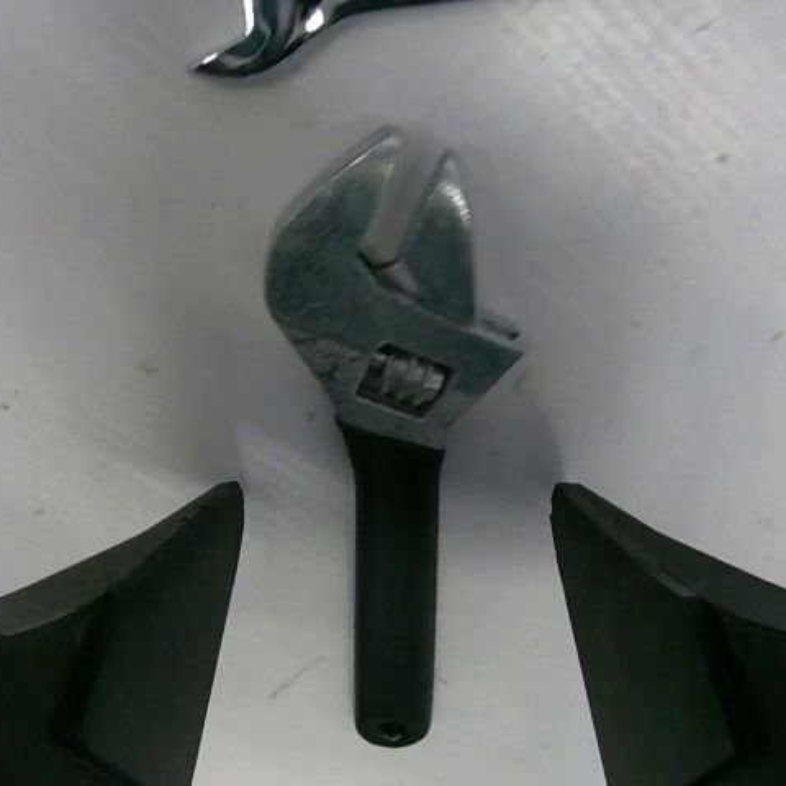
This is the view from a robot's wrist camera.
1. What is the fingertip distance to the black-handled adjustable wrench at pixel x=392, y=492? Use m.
0.003 m
